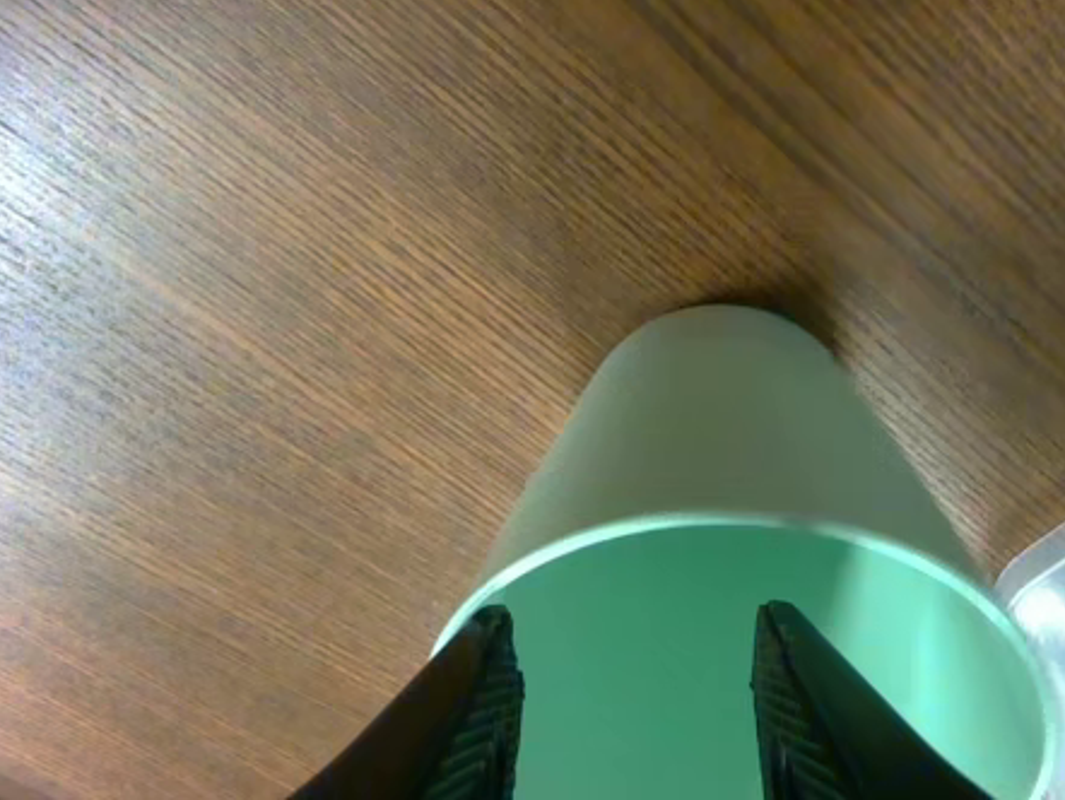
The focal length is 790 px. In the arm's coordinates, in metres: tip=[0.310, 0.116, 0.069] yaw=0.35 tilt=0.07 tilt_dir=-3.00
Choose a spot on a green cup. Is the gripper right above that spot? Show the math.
Green cup: at (724, 497)
Spot straight below the gripper: (665, 365)
Gap right in the image ≈ 0.010 m
Gap up in the image ≈ 0.023 m (as if seen from straight overhead; perspective puts the point's pixel below the landing spot)
Image right, in the arm's axes = (cos(yaw), sin(yaw)) = (cos(0.35), sin(0.35)) = (0.939, 0.343)
Image up, in the arm's axes = (-sin(yaw), cos(yaw)) = (-0.343, 0.939)
Move = gap right × image right + gap up × image up = 0.010 × (0.939, 0.343) + 0.023 × (-0.343, 0.939) = (0.002, 0.025) m
New position = tip + move = (0.310, 0.116) + (0.002, 0.025) = (0.312, 0.141) m
Distance to move = √(0.002² + 0.025²) = 0.025 m
Lined up (within 0.02 m)? 0.025 ≥ 0.02, so no
